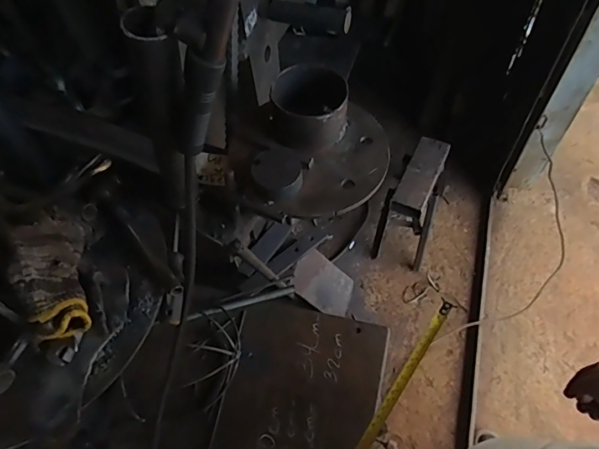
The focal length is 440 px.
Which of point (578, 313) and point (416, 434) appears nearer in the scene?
point (416, 434)

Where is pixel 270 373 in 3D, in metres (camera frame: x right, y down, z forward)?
(-0.056, 0.288, 0.846)

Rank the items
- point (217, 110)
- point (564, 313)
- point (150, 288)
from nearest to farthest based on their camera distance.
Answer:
point (150, 288), point (217, 110), point (564, 313)

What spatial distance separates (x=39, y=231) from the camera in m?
0.576

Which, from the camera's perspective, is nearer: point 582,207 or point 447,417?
point 447,417

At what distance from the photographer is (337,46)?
4.981 ft

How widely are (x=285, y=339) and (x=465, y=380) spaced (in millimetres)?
723

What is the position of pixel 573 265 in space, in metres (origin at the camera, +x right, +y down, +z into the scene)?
(0.960, 0.142, 1.536)

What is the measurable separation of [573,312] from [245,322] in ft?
3.827

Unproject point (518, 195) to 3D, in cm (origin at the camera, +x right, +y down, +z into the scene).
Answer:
(81.3, -10.8, 162.5)

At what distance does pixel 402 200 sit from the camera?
131.8 centimetres

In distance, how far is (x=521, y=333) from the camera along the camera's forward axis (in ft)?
4.579

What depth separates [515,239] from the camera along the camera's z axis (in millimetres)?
1582

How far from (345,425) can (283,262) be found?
1.815ft

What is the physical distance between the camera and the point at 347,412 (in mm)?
782

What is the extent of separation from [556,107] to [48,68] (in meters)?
1.616

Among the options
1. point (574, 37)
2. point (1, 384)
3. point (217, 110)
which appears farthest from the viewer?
point (574, 37)

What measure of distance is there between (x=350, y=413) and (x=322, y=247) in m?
0.843

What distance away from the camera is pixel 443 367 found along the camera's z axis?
131.5cm

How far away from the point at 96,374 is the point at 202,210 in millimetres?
274

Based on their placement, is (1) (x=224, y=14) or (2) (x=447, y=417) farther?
(2) (x=447, y=417)

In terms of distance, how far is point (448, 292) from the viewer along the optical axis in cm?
144.7

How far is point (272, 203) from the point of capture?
62.2 centimetres
